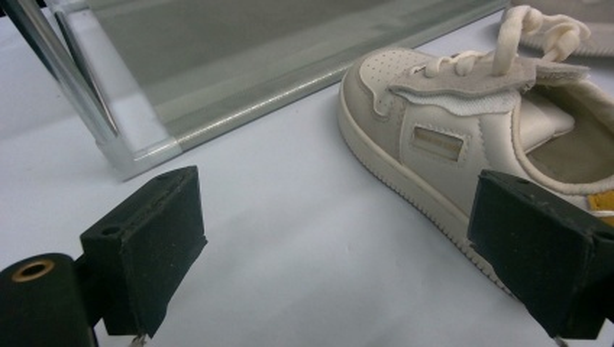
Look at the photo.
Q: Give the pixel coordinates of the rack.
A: [68, 80]
